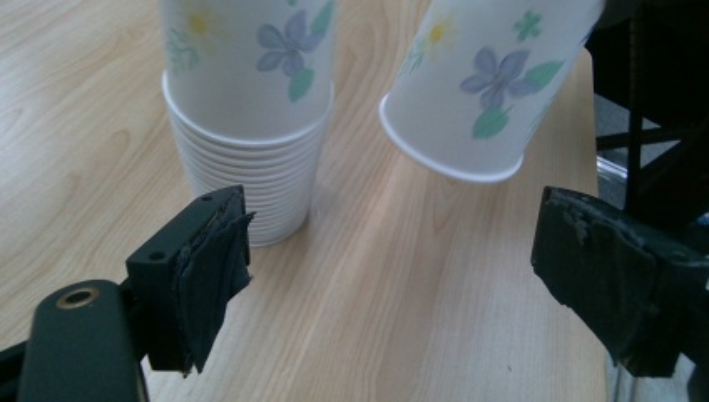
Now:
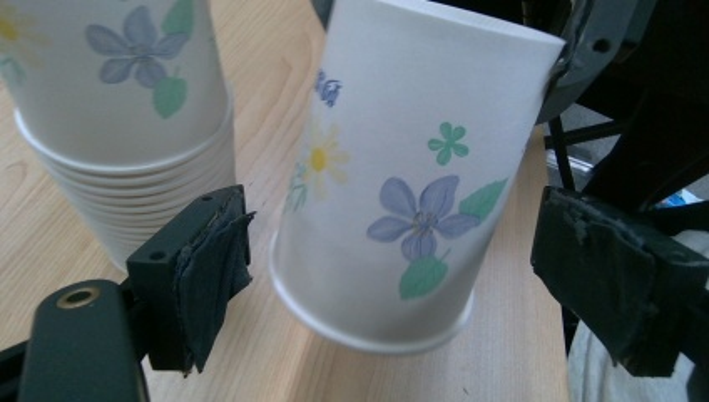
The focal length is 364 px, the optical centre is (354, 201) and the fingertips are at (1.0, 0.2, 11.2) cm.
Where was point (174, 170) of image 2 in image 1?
[285, 147]
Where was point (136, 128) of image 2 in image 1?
[269, 108]
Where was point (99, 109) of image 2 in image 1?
[247, 91]
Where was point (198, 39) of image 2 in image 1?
[329, 36]
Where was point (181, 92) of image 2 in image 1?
[309, 81]
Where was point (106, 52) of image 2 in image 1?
[267, 46]
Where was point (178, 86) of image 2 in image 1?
[308, 75]
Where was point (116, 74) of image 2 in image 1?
[269, 64]
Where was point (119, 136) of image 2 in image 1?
[255, 114]
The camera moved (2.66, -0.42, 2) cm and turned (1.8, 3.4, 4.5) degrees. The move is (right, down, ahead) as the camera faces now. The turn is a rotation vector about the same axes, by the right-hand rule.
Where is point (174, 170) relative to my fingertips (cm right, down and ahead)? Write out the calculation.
Match in image 1: (285, 147)
Lens distortion: small
Corrected for the turn = (285, 147) rotated by (-1.8, -3.4, -4.5) degrees = (259, 164)
Shift in x = 259 - 174 = 85 px
Pixels from centre = 259 - 354 = -95 px
Depth = (focal length * move right - pixels from centre * move ahead) / shift = (364 * 2.66 - (-95) * 2) / 85 = (968.24 - (-190)) / 85 = 1158.24 / 85 = 13.6 cm
Right of the camera = (x - centre x) * depth / focal length = (174 - 354) * 13.6 / 364 = -6.7 cm
Down from the camera = (y - centre y) * depth / focal length = (170 - 201) * 13.6 / 364 = -1.2 cm
From the fingertips = (right, down, depth) - fingertips = (-6.7, -1.2, 13.6) - (1.0, 0.2, 11.2) = (-7.7, -1.4, 2.4) cm
Would the fingertips close on that exact spot? no
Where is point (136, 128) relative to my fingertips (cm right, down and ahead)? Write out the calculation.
Match in image 1: (269, 108)
Lens distortion: small
Corrected for the turn = (269, 108) rotated by (-1.8, -3.4, -4.5) degrees = (240, 127)
Shift in x = 240 - 136 = 104 px
Pixels from centre = 240 - 354 = -114 px
Depth = (focal length * move right - pixels from centre * move ahead) / shift = (364 * 2.66 - (-114) * 2) / 104 = (968.24 - (-228)) / 104 = 1196.24 / 104 = 11.5 cm
Right of the camera = (x - centre x) * depth / focal length = (136 - 354) * 11.5 / 364 = -6.9 cm
Down from the camera = (y - centre y) * depth / focal length = (128 - 201) * 11.5 / 364 = -2.3 cm
From the fingertips = (right, down, depth) - fingertips = (-6.9, -2.3, 11.5) - (1.0, 0.2, 11.2) = (-7.9, -2.5, 0.3) cm
Would the fingertips close on that exact spot? no
